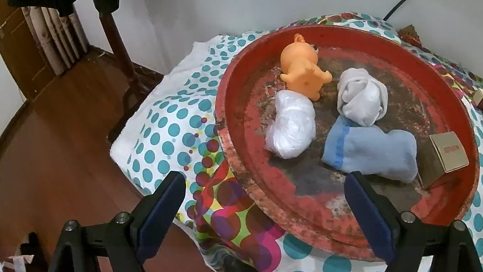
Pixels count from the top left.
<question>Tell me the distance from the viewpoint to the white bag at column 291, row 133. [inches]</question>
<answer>roughly 6.8 inches</answer>
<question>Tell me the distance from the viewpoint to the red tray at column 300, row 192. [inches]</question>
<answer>roughly 6.9 inches</answer>
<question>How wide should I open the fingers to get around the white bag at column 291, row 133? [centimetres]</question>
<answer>roughly 3.8 centimetres</answer>
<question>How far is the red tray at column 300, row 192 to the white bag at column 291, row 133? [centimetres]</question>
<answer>roughly 5.3 centimetres</answer>
